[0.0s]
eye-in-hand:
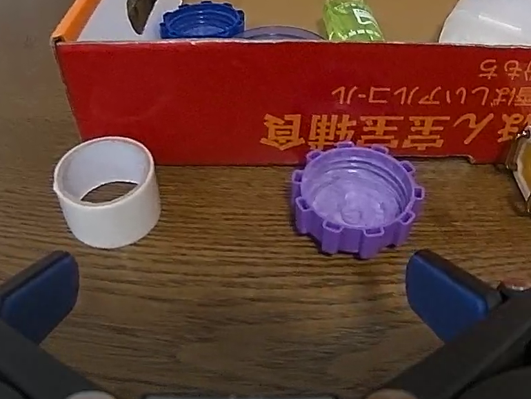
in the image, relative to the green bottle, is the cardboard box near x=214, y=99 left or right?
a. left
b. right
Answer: a
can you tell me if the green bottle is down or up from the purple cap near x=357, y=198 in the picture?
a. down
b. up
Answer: b
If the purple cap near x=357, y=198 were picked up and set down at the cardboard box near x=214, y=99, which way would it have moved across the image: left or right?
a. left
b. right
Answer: a
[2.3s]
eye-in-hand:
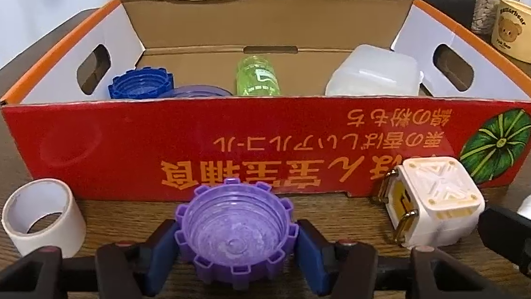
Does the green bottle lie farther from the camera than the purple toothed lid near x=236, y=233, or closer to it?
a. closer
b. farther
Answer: b
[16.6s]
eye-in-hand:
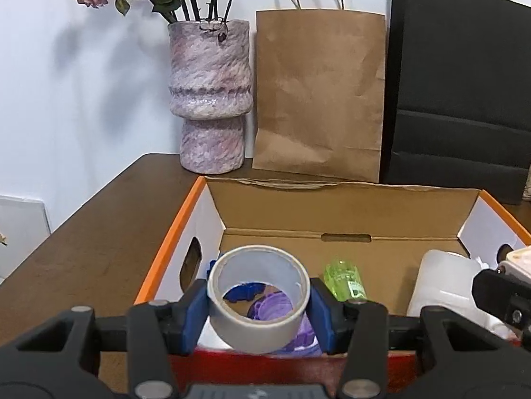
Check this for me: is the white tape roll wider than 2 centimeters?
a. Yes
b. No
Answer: a
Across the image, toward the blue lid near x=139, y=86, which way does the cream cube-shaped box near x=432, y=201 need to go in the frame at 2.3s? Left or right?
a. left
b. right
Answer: a
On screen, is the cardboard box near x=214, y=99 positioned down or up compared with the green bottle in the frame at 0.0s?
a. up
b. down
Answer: b
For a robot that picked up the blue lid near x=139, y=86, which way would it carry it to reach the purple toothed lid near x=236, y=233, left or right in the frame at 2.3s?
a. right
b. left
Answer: a
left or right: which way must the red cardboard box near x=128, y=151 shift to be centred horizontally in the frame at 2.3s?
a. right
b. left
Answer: a
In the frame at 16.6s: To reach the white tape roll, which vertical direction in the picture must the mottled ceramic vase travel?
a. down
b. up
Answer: a
